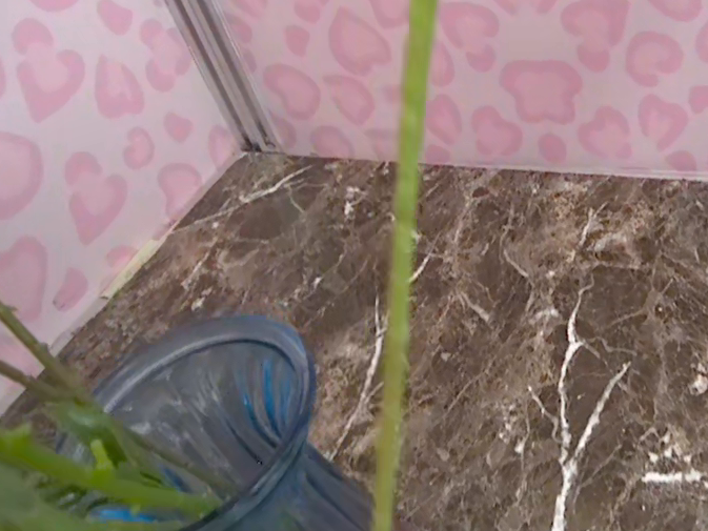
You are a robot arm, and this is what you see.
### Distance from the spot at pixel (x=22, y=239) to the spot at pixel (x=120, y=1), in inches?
around 9.2 inches

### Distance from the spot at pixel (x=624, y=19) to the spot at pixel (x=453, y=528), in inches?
around 17.4 inches

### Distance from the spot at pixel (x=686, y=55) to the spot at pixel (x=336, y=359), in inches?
around 16.1 inches

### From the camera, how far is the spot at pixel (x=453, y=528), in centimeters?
around 48.2 centimeters

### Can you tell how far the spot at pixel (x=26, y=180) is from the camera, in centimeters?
around 75.9 centimeters

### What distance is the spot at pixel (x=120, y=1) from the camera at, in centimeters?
around 80.1 centimeters

